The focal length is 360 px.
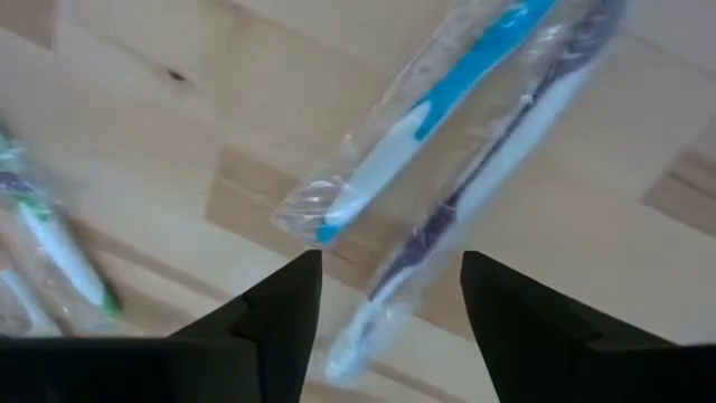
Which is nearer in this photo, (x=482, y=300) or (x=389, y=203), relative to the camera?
(x=482, y=300)

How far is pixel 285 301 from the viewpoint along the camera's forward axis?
73 mm

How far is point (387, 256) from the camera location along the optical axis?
15.9 centimetres

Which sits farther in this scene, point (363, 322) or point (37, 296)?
point (37, 296)

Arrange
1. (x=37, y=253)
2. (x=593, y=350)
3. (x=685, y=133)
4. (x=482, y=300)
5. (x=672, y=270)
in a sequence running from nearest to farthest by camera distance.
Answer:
(x=593, y=350) → (x=482, y=300) → (x=685, y=133) → (x=672, y=270) → (x=37, y=253)

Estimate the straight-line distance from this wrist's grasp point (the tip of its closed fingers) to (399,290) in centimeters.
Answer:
5.9

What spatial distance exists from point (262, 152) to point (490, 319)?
0.342 ft

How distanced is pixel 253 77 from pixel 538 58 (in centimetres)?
10.0

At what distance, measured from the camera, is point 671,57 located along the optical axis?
0.114 m

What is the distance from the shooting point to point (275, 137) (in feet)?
0.470

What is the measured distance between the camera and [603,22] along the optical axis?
11.2 centimetres

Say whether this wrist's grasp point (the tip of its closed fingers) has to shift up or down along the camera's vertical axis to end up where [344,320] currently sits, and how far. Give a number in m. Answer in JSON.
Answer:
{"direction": "down", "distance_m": 0.039}

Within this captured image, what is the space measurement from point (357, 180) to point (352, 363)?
101 mm

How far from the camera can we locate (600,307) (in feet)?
0.503

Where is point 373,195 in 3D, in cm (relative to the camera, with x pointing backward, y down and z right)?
(-14.4, -0.3, 0.6)

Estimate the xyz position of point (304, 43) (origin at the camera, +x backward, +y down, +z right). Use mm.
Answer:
(-127, -56, -19)

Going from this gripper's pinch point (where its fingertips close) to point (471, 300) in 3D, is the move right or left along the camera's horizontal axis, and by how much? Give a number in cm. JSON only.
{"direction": "right", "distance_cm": 2.0}

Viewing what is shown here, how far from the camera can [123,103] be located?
0.147 meters

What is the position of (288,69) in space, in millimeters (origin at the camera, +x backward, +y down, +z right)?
(-132, -48, -25)

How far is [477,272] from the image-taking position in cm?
9.3

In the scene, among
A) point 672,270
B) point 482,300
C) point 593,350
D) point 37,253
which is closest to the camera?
point 593,350

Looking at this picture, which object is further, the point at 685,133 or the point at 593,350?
the point at 685,133

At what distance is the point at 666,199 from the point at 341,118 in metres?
0.123

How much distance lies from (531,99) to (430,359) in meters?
0.128

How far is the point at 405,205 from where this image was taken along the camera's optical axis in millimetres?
147

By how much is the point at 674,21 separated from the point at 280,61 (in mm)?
126

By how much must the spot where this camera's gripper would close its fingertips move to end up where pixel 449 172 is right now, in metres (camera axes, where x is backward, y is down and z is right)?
(-0.030, -0.030, 0.024)
